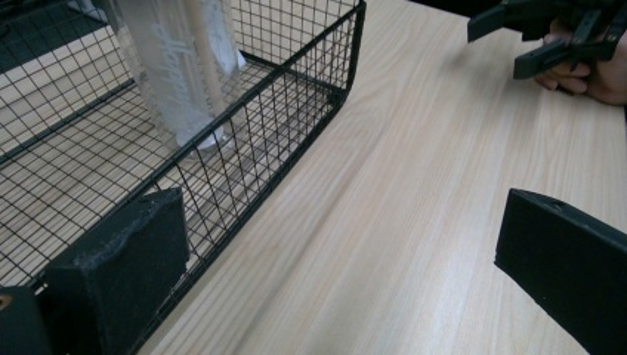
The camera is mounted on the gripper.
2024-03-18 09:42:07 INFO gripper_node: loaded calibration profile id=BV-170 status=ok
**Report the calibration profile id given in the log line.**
The calibration profile id is BV-170.

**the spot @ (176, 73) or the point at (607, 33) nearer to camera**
the spot @ (176, 73)

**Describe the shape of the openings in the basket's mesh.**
Small squares

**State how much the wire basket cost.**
The photo can't show what the basket cost.

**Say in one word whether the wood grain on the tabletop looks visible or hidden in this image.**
Visible

